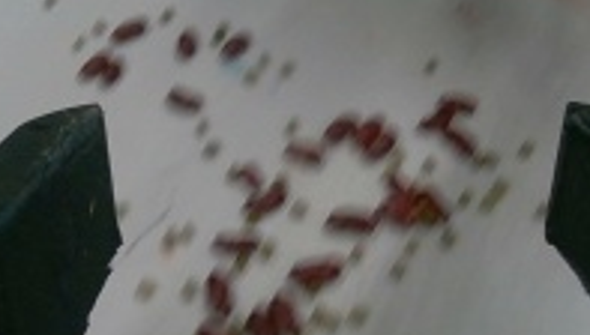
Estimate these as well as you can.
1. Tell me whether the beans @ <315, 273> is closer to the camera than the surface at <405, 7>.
yep
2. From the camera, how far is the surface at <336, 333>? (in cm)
19.5 cm
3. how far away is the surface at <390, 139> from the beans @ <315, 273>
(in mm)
65 mm
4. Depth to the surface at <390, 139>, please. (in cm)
24.4 cm
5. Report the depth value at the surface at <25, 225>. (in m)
0.080 m
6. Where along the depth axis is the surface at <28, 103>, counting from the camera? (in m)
0.276 m
